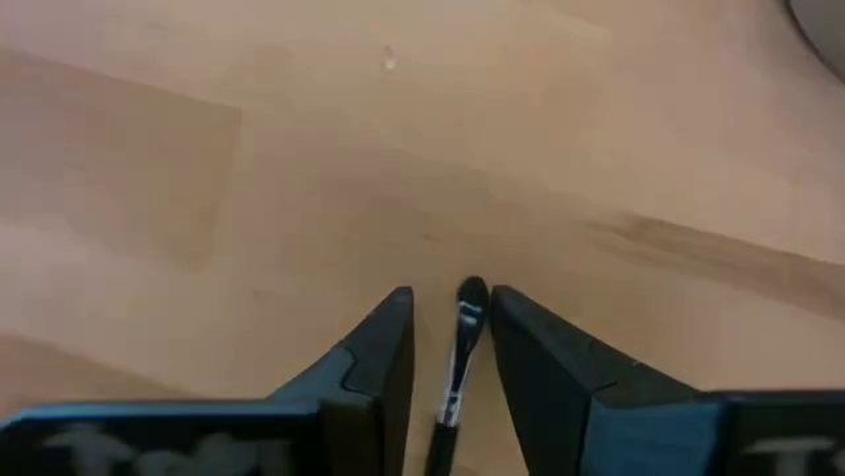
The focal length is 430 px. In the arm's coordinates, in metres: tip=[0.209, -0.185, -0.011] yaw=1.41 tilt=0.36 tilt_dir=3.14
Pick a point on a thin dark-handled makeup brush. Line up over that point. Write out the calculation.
Thin dark-handled makeup brush: at (473, 296)
Spot straight below the gripper: (460, 304)
Gap right in the picture ≈ 0.004 m
Gap up in the picture ≈ 0.003 m
Picture right, in the arm's axes = (cos(yaw), sin(yaw)) = (cos(1.41), sin(1.41)) = (0.160, 0.987)
Picture up, in the arm's axes = (-sin(yaw), cos(yaw)) = (-0.987, 0.160)
Move = gap right × picture right + gap up × picture up = 0.004 × (0.160, 0.987) + 0.003 × (-0.987, 0.160) = (-0.002, 0.004) m
Target = tip + move = (0.209, -0.185) + (-0.002, 0.004) = (0.207, -0.181) m
Length of the move = √((-0.002)² + 0.004²) = 0.004 m
Lined up to begin with (within 0.02 m)? 0.004 < 0.02, so yes
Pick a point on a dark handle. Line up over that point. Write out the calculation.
Dark handle: at (441, 450)
Spot straight below the gripper: (460, 304)
Gap right in the picture ≈ -0.005 m
Gap up in the picture ≈ -0.038 m
Picture right, in the arm's axes = (cos(yaw), sin(yaw)) = (cos(1.41), sin(1.41)) = (0.160, 0.987)
Picture up, in the arm's axes = (-sin(yaw), cos(yaw)) = (-0.987, 0.160)
Move = gap right × picture right + gap up × picture up = -0.005 × (0.160, 0.987) + (-0.038) × (-0.987, 0.160) = (0.037, -0.011) m
Target = tip + move = (0.209, -0.185) + (0.037, -0.011) = (0.246, -0.196) m
Length of the move = √(0.037² + (-0.011)²) = 0.039 m
Lined up to begin with (within 0.02 m)? 0.039 ≥ 0.02, so no
